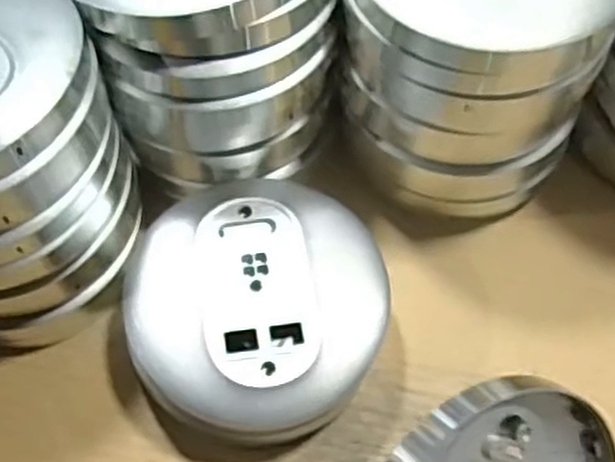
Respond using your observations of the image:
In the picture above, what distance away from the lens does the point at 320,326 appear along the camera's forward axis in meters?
0.385

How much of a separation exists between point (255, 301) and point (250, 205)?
0.057 meters

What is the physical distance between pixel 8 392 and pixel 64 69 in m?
0.193

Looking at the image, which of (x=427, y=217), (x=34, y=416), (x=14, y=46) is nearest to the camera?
(x=14, y=46)

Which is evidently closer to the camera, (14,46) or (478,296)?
(14,46)

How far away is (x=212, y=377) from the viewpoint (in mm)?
369

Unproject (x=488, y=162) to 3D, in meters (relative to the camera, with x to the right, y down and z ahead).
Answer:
(0.100, -0.038, 0.432)

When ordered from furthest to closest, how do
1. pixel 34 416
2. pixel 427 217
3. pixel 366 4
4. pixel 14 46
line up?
pixel 427 217 → pixel 34 416 → pixel 366 4 → pixel 14 46

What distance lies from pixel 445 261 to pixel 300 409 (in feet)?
0.440

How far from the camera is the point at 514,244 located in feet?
1.493

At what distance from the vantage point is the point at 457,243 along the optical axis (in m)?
0.457

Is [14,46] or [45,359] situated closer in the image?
[14,46]

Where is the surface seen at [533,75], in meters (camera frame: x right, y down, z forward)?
(0.111, -0.077, 0.388)

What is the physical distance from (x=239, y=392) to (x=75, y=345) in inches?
4.60

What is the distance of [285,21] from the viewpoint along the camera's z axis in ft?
1.289

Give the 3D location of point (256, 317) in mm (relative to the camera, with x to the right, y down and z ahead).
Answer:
(-26, 43, 384)

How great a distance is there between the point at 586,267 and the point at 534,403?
13.3 centimetres

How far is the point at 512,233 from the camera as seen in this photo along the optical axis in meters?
0.459

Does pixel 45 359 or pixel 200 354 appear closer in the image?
pixel 200 354

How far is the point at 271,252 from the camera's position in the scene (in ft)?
1.320

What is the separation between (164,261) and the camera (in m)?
0.396

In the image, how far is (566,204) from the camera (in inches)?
18.53

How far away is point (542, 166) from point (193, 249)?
0.209 meters
